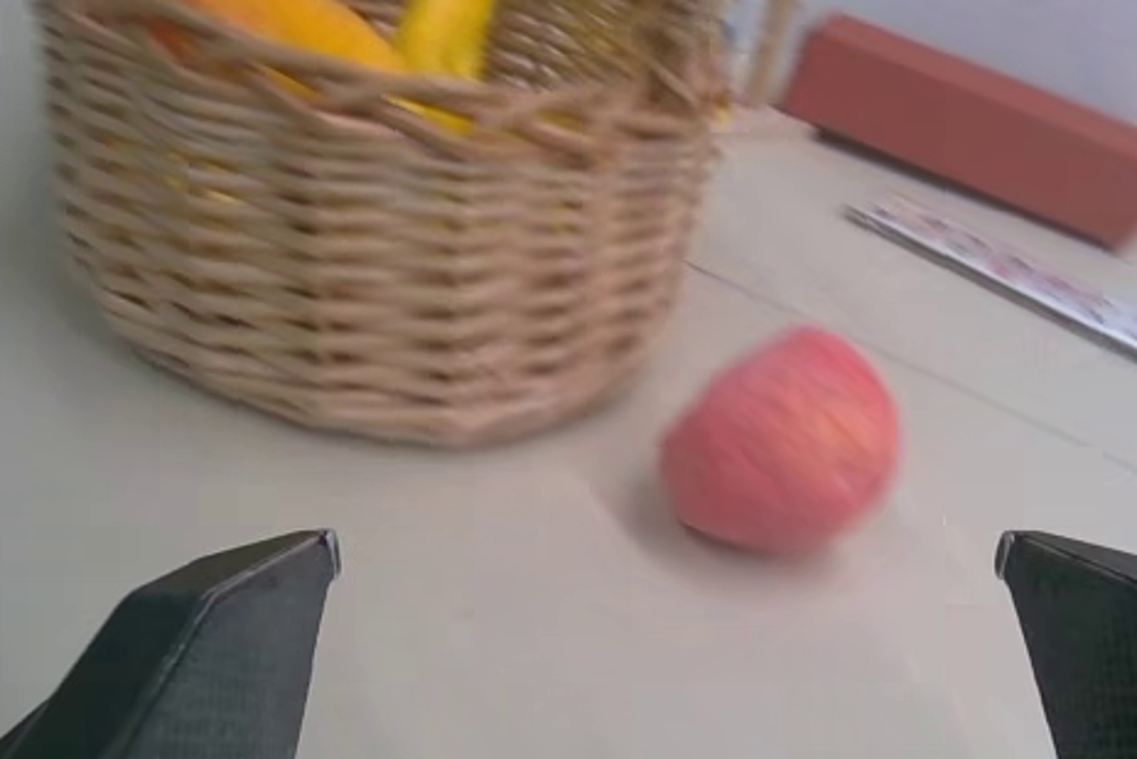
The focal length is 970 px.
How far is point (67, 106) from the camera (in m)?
0.232
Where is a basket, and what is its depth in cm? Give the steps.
Pixel: (340, 259)
Endpoints: (57, 171), (706, 171)
Span in pixels = 706 - 57 = 649 px
Actual span: about 17.1 cm
Depth = focal length * actual span / span in pixels = 970 * 17.1 / 649 = 25.6 cm
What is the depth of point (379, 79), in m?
0.209
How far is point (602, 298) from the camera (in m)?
0.274
